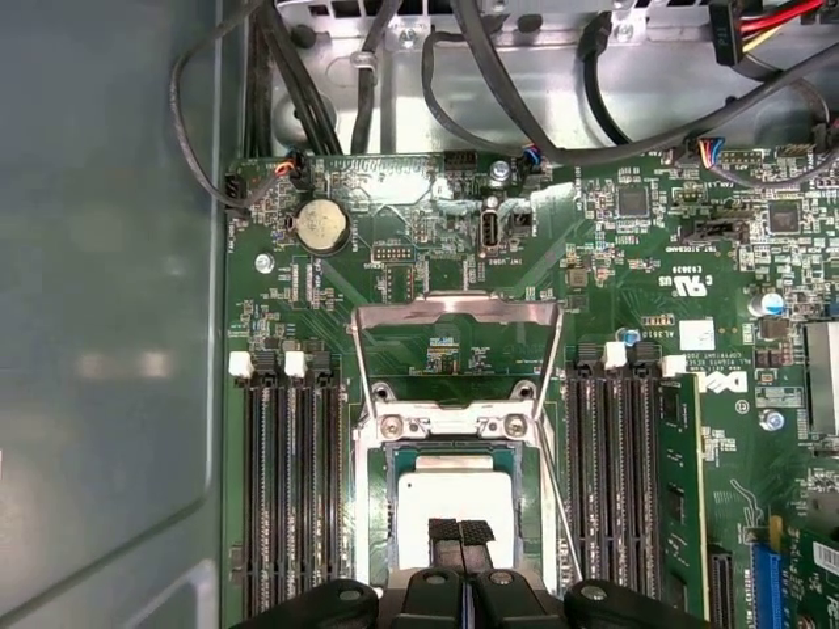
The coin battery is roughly 0.021 m across.
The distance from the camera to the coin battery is 0.202 m.
